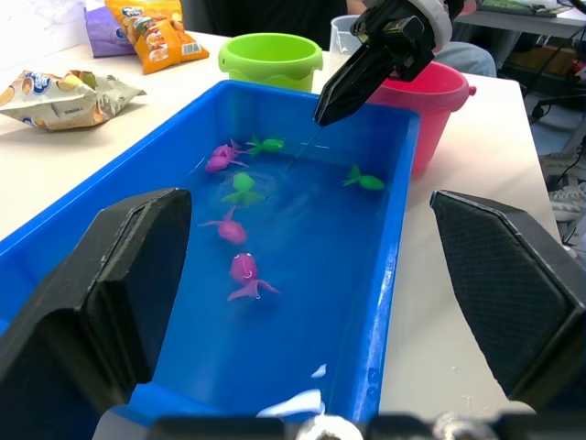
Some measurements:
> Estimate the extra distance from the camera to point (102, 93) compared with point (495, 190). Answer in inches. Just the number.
2.8
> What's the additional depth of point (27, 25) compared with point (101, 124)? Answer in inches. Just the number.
6.4
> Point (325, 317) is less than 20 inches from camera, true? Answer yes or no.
Yes
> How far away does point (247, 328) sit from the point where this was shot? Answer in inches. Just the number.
8.4
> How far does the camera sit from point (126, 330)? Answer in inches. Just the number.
2.4
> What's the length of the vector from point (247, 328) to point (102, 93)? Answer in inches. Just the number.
14.6
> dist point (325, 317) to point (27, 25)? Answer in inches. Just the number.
28.2
